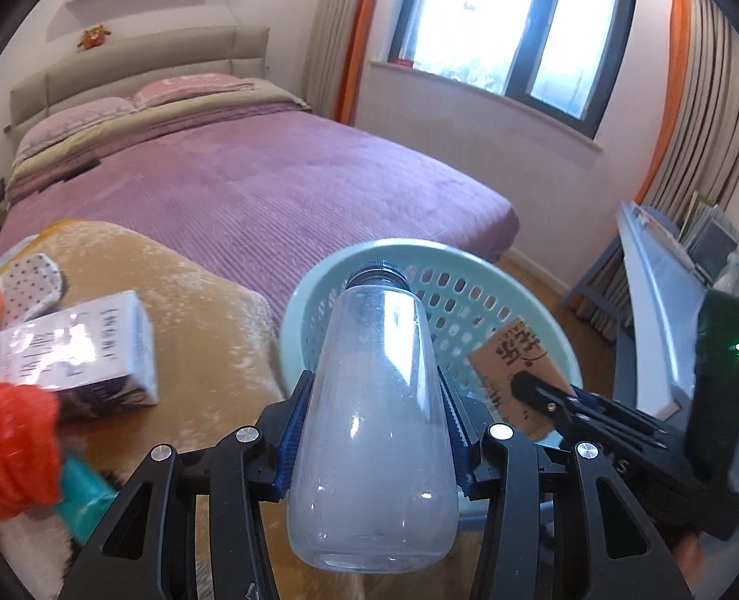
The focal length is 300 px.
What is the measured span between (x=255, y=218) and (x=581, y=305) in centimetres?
174.9

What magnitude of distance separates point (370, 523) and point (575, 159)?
1.781 metres

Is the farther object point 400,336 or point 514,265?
point 514,265

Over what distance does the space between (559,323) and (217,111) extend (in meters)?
2.122

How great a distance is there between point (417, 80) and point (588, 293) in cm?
170.8

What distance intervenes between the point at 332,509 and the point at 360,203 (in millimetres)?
725

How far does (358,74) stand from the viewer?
1770 millimetres

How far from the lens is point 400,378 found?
0.095 m

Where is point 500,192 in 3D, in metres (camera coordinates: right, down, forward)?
(0.780, -0.649, 1.603)

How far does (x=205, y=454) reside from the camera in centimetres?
6.7

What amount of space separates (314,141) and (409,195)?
52.1 centimetres

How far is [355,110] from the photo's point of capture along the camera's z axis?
198.3 centimetres

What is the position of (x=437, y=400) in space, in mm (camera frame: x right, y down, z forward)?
(22, 33, 93)

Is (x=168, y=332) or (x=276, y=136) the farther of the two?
(x=276, y=136)

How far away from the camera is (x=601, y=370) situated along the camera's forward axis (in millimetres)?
1215

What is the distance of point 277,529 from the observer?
0.098 m

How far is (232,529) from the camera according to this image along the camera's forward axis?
42mm

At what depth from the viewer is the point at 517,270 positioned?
66.56 inches

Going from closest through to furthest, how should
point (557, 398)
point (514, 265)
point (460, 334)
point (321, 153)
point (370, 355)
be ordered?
point (370, 355), point (557, 398), point (460, 334), point (321, 153), point (514, 265)

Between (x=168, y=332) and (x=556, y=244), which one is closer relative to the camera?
(x=168, y=332)

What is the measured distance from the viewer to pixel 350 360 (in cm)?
10.3

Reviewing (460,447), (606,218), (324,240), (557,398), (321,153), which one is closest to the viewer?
(460,447)

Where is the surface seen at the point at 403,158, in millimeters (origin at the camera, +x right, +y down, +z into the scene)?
(132, -553, 1080)
